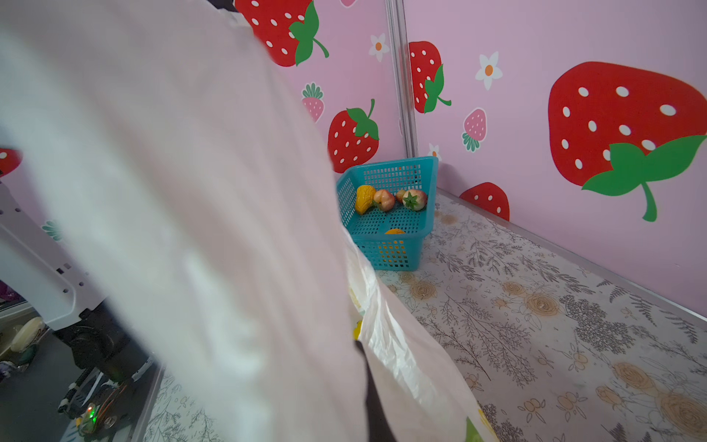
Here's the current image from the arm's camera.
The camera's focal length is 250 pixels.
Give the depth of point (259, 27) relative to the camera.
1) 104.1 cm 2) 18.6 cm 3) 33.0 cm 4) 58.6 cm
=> 4)
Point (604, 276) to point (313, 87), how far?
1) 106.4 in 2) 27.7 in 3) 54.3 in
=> 2)
